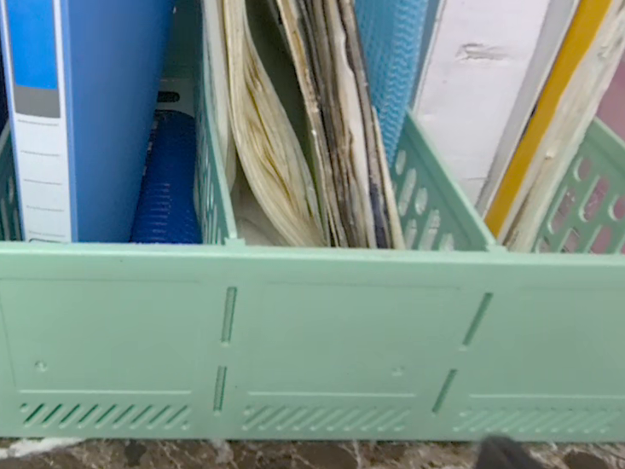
* **camera range to the spot at pixel (258, 352):** 19.8cm
* **closest to lens, the spot at pixel (506, 33) or the spot at pixel (382, 211):** the spot at pixel (382, 211)
* **further back: the spot at pixel (547, 459) or the spot at pixel (27, 297):** the spot at pixel (547, 459)
* **the spot at pixel (382, 211) / the spot at pixel (547, 459) distance:** 12.0cm
